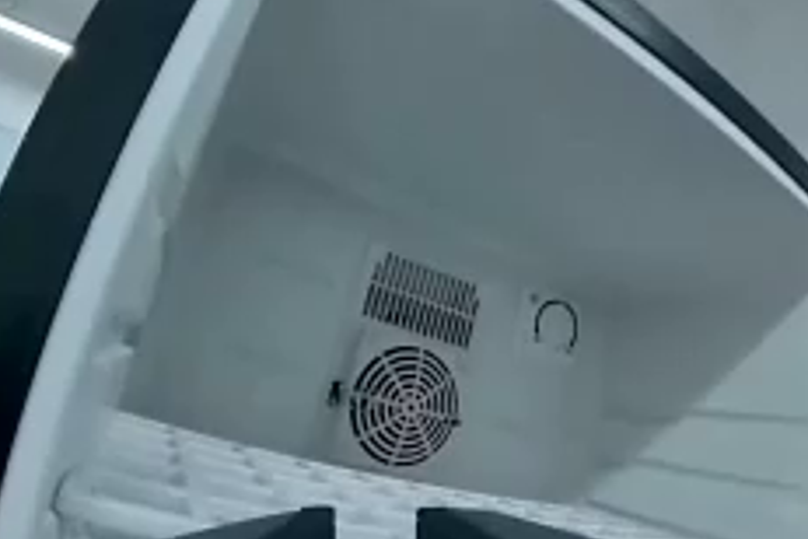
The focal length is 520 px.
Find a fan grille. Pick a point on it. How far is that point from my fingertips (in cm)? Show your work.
Where the fingertips would meet: pixel (412, 500), depth ≈ 11.0 cm
Fan grille: pixel (407, 414), depth ≈ 33.7 cm
Ahead = object depth - fingertip depth = 33.7 - 11.0 = 22.7 cm
Right of the fingertips ≈ 1.3 cm
Down from the fingertips ≈ 5.0 cm
Straight-line distance = sqrt(ahead^2 + right^2 + down^2) = sqrt(22.7^2 + 1.3^2 + 5.0^2) = 23.3 cm
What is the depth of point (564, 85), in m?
0.202
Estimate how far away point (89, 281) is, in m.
0.099
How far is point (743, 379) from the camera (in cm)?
29.7
